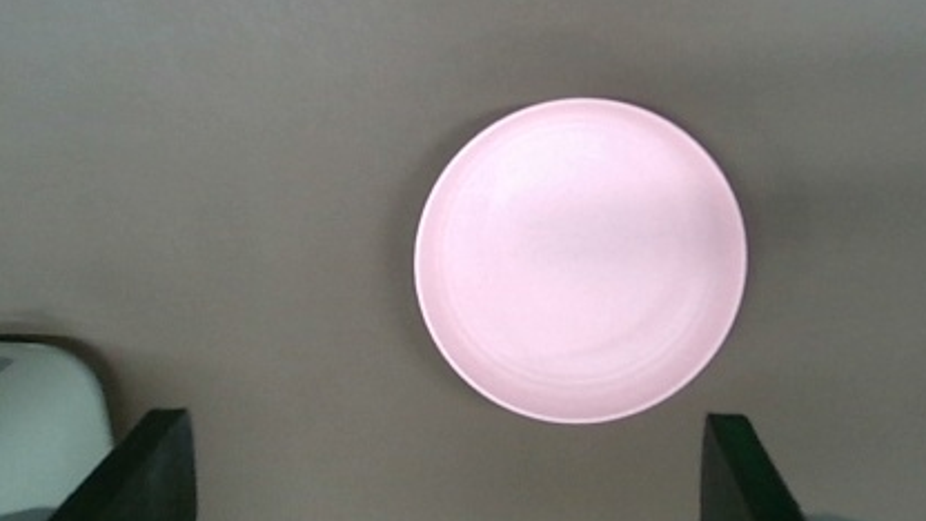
1. can u tell if the pink plate located at <584, 261> is left or right of gripper
To line up with the pink plate located at <584, 261>, the gripper must shift right.
2. how much further does the gripper need to advance to be level with the pink plate located at <584, 261>
To be level with the pink plate located at <584, 261>, the gripper must still advance 36.9 centimetres.
